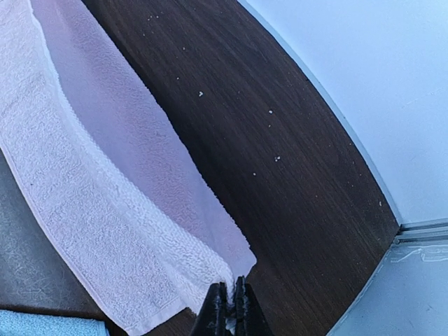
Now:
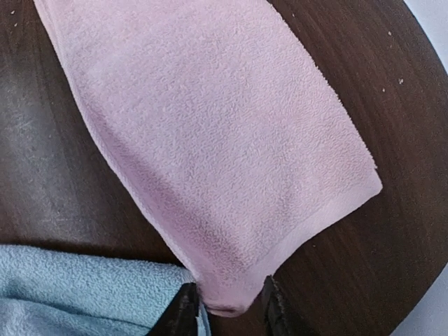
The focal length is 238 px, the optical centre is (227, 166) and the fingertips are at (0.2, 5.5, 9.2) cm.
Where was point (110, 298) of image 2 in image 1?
out of view
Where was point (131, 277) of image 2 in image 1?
[68, 328]
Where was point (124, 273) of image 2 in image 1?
[64, 325]
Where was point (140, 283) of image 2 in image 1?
[73, 331]
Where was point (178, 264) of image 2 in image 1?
[99, 319]
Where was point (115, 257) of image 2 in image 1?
[59, 316]
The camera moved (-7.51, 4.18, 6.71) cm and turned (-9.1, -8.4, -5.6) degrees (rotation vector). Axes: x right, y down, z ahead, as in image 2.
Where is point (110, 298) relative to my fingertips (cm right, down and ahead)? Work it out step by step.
Same point in image 1: out of view, so can't triangulate
Depth by eye ≈ 11.0 cm
Right of the camera ≈ -6.7 cm
Down from the camera ≈ 7.5 cm
From the fingertips = (right, down, depth) − fingertips = (-6.7, 7.5, 11.0) − (0.2, 5.5, 9.2) = (-6.9, 2.0, 1.8) cm
Between the fingers? no
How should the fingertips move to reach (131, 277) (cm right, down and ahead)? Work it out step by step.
Same point in image 1: (68, 328)
Lens distortion: too large to triangulate
Depth by eye ≈ 11.5 cm
Right of the camera ≈ -5.4 cm
Down from the camera ≈ 6.2 cm
From the fingertips = (right, down, depth) − fingertips = (-5.4, 6.2, 11.5) − (0.2, 5.5, 9.2) = (-5.6, 0.7, 2.3) cm
Between the fingers? no
